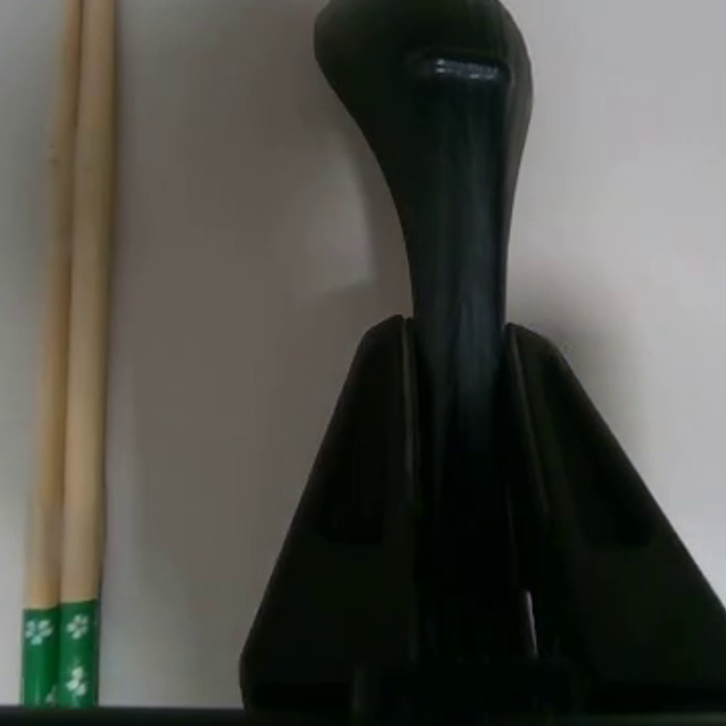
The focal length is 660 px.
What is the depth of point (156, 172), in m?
0.153
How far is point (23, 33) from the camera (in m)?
0.154
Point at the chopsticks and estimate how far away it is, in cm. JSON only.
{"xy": [71, 321], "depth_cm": 14.6}
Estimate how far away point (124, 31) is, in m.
0.153
